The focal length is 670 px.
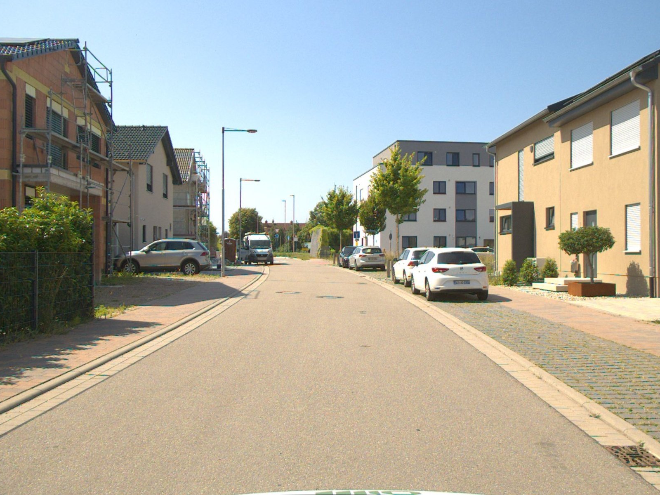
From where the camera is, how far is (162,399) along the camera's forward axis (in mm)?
6584

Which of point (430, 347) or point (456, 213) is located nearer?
point (430, 347)

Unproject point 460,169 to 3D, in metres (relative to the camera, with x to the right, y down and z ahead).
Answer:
(14.19, -8.04, 72.29)

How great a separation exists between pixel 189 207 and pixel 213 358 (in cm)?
4076

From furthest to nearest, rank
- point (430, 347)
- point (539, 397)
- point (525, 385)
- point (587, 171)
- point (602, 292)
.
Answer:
1. point (587, 171)
2. point (602, 292)
3. point (430, 347)
4. point (525, 385)
5. point (539, 397)

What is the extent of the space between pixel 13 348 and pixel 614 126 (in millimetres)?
18485

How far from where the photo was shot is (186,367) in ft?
27.2

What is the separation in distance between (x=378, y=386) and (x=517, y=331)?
217 inches

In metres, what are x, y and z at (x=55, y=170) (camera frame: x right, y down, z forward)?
(-7.59, -2.01, 18.42)

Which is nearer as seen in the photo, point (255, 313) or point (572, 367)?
point (572, 367)

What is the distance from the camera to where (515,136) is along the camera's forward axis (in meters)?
30.4

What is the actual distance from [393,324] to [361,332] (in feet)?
5.42

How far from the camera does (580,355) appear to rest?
943 cm

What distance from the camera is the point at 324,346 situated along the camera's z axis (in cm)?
1016

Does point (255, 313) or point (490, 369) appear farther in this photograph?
point (255, 313)

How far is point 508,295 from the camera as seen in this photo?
65.7 ft

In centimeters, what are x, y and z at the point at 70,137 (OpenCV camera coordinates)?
(-886, -357, 2273)

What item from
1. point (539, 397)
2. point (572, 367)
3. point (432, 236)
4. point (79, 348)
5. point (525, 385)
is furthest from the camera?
point (432, 236)

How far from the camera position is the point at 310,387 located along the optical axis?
7.36m

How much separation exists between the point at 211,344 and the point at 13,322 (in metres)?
2.90

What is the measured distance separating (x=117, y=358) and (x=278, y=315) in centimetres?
606

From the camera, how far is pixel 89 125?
24758mm

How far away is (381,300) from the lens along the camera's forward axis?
19378 mm
